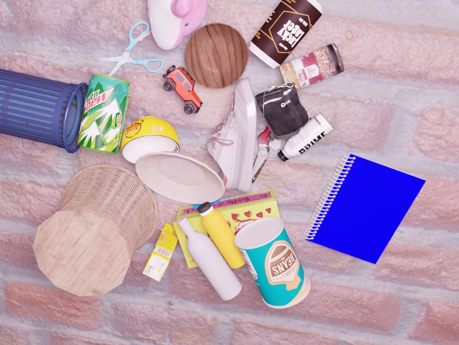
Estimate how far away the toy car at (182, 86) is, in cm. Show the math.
Opposite edges: (166, 70), (200, 108)
Physical size ≈ 9.8 cm
Apparent size = sqrt((200 - 166)^2 + (108 - 70)^2) = 51 px
Focal length ≈ 440 px
Depth = focal length * physical size / apparent size = 440 * 9.8 / 51 = 84.5 cm
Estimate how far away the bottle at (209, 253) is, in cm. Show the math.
Opposite edges: (179, 217), (235, 297)
Physical size ≈ 19.8 cm
Apparent size = sqrt((235 - 179)^2 + (297 - 217)^2) = 98 px
Depth = focal length * physical size / apparent size = 440 * 19.8 / 98 = 88.9 cm
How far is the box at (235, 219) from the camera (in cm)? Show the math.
Opposite edges: (177, 239), (280, 215)
Physical size ≈ 22.5 cm
Apparent size = sqrt((280 - 177)^2 + (239 - 215)^2) = 106 px
Depth = focal length * physical size / apparent size = 440 * 22.5 / 106 = 93.4 cm
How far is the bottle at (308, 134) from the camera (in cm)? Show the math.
Opposite edges: (279, 158), (327, 120)
Physical size ≈ 12.0 cm
Apparent size = sqrt((327 - 279)^2 + (158 - 120)^2) = 61 px
Depth = focal length * physical size / apparent size = 440 * 12.0 / 61 = 86.6 cm
